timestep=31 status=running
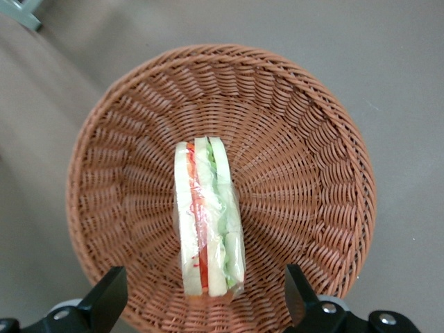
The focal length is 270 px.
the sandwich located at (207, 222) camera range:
208 mm
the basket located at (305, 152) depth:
283 mm
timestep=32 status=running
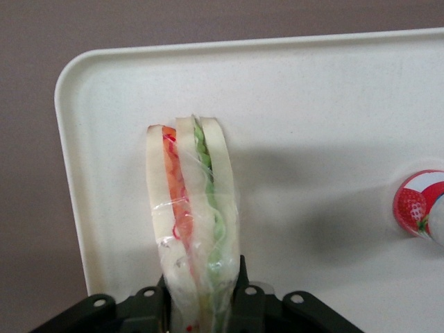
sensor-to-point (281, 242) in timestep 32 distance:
204 mm
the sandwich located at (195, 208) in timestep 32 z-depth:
126 mm
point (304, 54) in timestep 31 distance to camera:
291 mm
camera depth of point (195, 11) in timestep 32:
176 mm
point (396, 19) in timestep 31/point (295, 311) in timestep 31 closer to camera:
point (295, 311) in timestep 31
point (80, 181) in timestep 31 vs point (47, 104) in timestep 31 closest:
point (80, 181) in timestep 31
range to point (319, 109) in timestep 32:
185 mm
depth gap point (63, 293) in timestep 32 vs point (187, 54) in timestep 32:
37 mm
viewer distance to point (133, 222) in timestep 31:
310 mm
